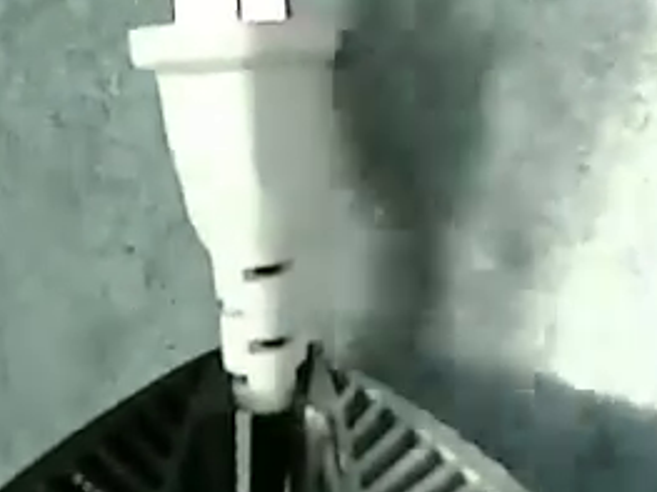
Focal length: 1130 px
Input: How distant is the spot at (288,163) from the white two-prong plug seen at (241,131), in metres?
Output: 0.007 metres.
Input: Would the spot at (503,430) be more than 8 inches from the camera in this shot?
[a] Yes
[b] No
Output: [b]
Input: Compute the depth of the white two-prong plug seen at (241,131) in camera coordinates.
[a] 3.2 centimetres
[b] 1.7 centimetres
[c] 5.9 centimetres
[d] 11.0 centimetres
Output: [d]
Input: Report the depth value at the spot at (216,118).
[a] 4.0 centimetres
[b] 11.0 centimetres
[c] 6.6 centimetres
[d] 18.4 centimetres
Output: [b]
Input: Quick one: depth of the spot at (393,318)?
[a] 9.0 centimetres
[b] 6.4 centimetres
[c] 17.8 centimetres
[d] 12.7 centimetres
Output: [d]
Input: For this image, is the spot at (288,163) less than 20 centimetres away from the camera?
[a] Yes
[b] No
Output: [a]
